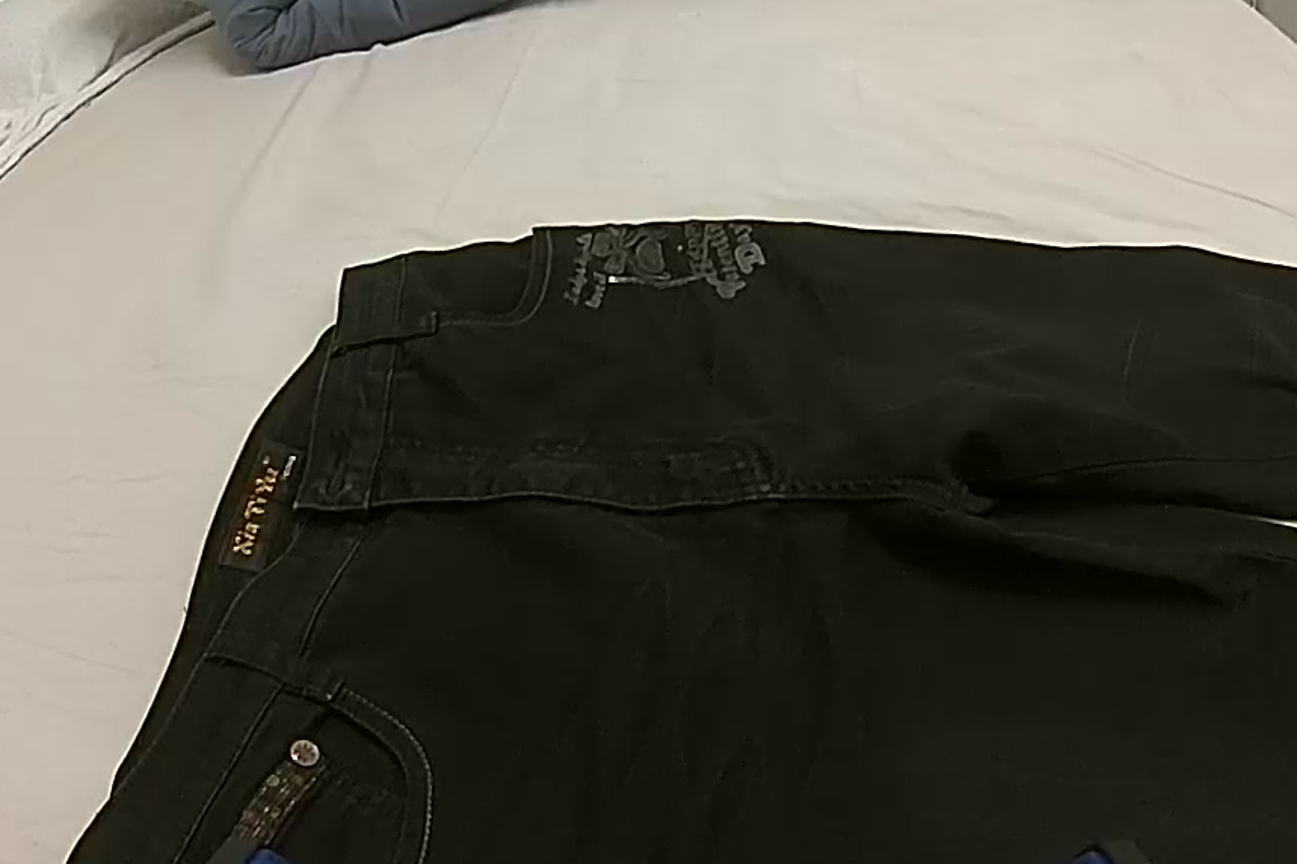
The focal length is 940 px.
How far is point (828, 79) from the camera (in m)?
0.753
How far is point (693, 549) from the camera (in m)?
0.380
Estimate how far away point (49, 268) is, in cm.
62.9
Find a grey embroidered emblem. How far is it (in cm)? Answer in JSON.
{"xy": [619, 254], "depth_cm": 52.5}
